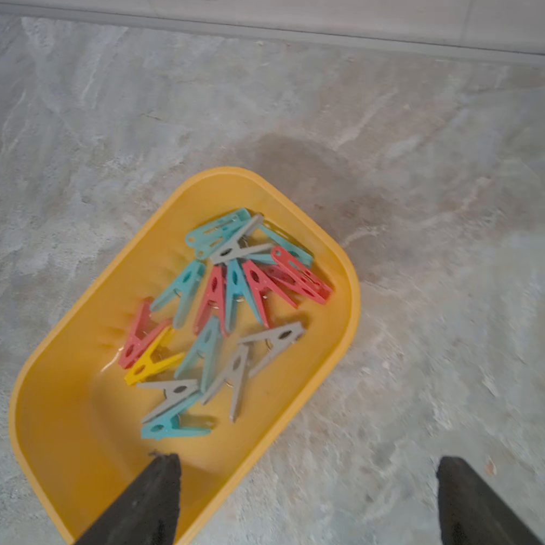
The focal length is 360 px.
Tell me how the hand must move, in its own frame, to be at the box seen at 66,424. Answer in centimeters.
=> 19.8 to the left, then 15.6 down, then 14.5 forward
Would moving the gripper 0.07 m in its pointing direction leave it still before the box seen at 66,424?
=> Yes.
